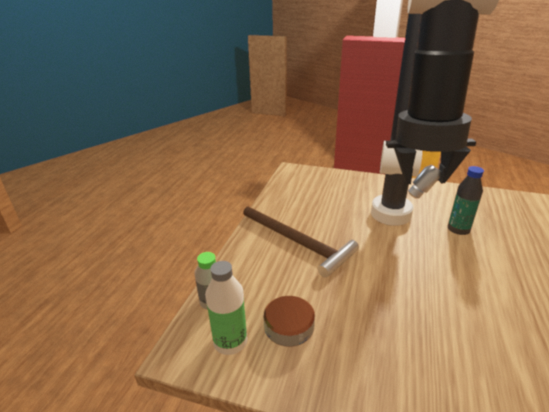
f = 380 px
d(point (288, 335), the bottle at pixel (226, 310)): 4.5 inches
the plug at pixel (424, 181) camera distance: 18.4 inches
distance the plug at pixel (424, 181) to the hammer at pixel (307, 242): 14.7 inches
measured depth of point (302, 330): 23.4 inches
